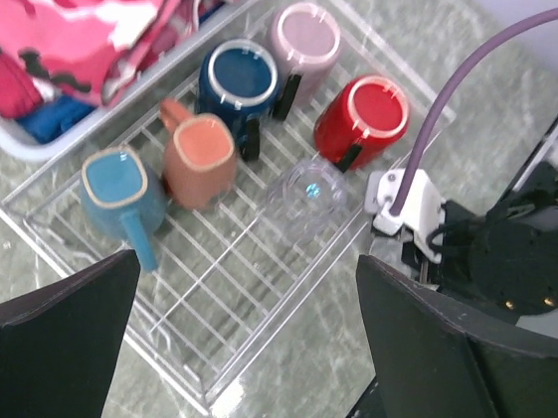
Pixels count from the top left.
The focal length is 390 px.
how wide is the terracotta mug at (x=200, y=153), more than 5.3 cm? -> Yes
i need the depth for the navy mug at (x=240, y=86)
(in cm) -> ~39.0 cm
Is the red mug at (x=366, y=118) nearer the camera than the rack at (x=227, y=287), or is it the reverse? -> The red mug
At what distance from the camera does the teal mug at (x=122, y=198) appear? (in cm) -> ~32.5 cm
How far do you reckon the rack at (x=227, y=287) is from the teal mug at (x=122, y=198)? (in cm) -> ~19.6 cm
